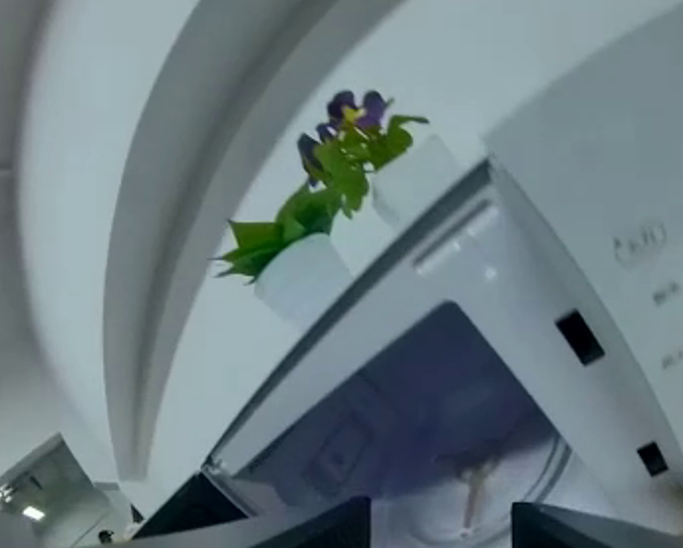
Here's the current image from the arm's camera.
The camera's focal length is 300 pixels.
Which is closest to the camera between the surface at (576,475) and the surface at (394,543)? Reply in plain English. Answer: The surface at (576,475) is closer to the camera.
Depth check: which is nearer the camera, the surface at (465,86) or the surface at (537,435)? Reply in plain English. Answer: The surface at (537,435), by the look of it.
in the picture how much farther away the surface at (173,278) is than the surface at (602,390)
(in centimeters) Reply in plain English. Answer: 73.8 centimeters behind.
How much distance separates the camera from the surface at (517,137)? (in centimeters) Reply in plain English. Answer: The depth is 6.2 centimeters.
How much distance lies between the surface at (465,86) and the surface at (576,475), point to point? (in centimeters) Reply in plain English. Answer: About 45.6 centimeters, straight-line.
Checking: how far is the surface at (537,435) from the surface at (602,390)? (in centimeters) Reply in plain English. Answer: 19.6 centimeters or so.
